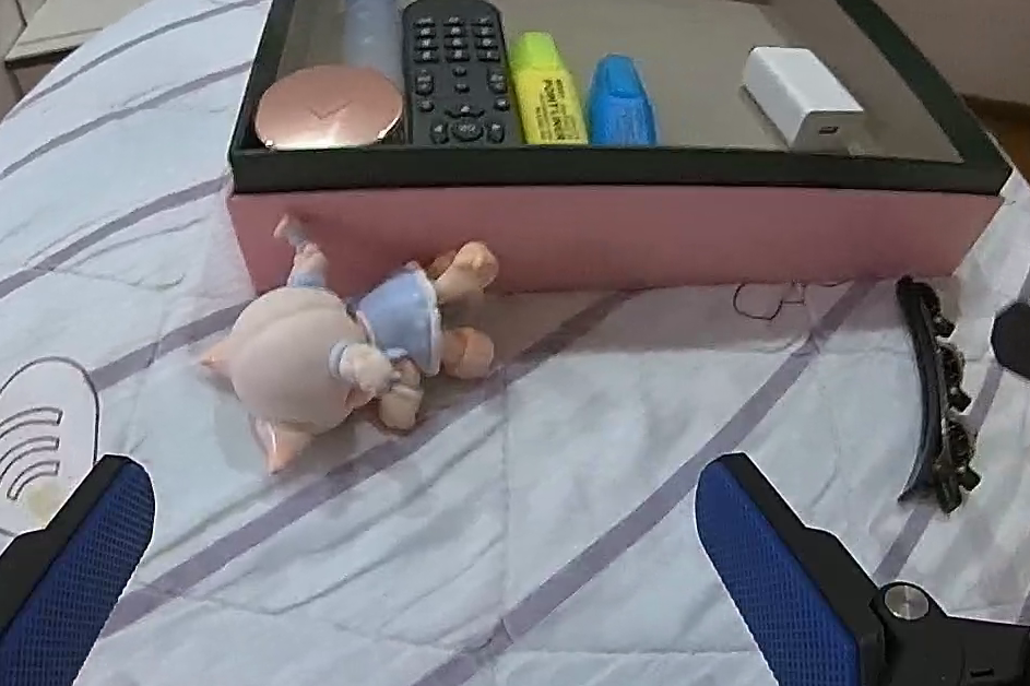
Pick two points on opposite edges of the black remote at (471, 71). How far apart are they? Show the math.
True size ≈ 4.2 cm
Edge pixels: (405, 72), (508, 71)
Size in the image = √((508 - 405)² + (72 - 71)²) = 103 px
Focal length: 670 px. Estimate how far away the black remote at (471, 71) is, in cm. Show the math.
Distance from the camera = focal length × true size / size in the image = 670 × 4.2 / 103 = 27.3 cm
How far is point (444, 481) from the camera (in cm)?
17.3
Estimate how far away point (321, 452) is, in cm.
17.7
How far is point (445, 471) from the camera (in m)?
0.174
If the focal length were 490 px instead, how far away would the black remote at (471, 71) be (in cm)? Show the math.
Distance from the camera = focal length × true size / size in the image = 490 × 4.2 / 103 = 20.0 cm
